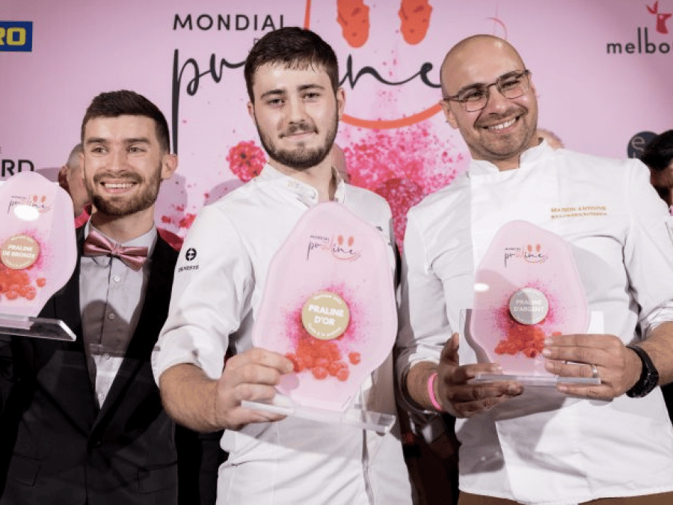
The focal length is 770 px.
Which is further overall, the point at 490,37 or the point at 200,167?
the point at 200,167

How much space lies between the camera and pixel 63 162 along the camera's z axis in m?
2.81

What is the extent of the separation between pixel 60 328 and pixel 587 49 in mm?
2127

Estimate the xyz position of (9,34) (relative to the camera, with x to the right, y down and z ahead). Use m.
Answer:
(-1.20, -0.80, 2.85)

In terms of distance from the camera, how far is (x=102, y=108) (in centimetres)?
241

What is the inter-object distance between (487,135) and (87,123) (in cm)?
126

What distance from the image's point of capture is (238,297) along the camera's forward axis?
1.83 metres

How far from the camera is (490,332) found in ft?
5.31

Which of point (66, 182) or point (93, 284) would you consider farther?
point (66, 182)

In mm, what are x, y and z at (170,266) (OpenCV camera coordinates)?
(-497, 43, 2327)

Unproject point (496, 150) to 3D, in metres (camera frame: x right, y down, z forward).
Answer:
(0.41, -0.26, 1.97)

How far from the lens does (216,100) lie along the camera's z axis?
9.25 feet

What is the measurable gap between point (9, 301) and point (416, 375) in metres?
0.96

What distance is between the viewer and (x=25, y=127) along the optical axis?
2.82 metres

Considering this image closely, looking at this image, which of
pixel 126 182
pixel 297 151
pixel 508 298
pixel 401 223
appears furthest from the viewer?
pixel 401 223

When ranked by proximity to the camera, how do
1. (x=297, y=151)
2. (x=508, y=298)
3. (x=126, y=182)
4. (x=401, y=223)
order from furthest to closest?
(x=401, y=223), (x=126, y=182), (x=297, y=151), (x=508, y=298)

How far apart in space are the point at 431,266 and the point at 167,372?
74 centimetres

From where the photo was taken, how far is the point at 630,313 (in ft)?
6.01

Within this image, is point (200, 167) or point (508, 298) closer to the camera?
point (508, 298)

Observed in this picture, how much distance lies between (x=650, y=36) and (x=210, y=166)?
1.69 metres

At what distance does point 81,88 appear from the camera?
2.83m

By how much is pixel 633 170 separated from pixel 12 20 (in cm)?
225

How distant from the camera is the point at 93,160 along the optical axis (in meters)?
2.36
